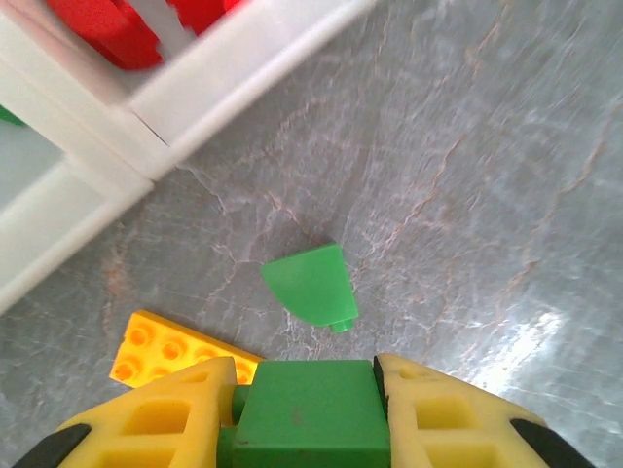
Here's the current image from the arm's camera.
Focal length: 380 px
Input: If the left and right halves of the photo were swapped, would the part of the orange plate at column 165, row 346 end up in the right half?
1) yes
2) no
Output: 1) yes
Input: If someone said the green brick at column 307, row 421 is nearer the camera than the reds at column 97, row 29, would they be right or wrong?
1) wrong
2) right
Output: 2) right
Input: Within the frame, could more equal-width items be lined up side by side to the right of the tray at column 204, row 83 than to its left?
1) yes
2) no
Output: 1) yes
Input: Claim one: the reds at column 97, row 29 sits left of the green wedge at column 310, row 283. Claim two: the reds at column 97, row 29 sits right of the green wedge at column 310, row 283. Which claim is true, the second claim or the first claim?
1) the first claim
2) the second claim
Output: 1) the first claim
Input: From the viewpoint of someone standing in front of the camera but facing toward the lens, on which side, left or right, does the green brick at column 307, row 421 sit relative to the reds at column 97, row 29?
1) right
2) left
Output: 2) left
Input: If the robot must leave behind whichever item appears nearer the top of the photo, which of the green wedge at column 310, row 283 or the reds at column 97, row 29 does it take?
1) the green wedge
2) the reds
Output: 1) the green wedge
